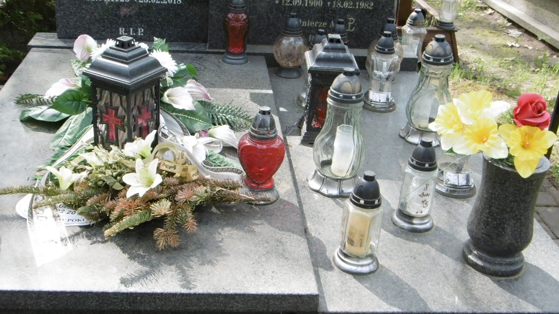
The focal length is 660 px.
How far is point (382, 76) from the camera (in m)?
2.480
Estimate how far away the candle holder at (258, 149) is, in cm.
180.2
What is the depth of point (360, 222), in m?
1.595
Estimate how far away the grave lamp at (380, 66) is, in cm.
254.6
